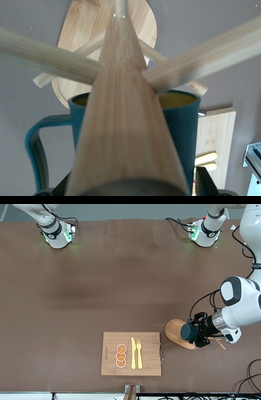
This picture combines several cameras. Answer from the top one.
Along the camera's viewing axis, the cup at <184, 128> is 0.110 m out.
For the arm to point straight at the cup at <184, 128>, its up/down shift in the gripper's own frame is 0.054 m up.
The lateral correction needed for the cup at <184, 128> is to the right.
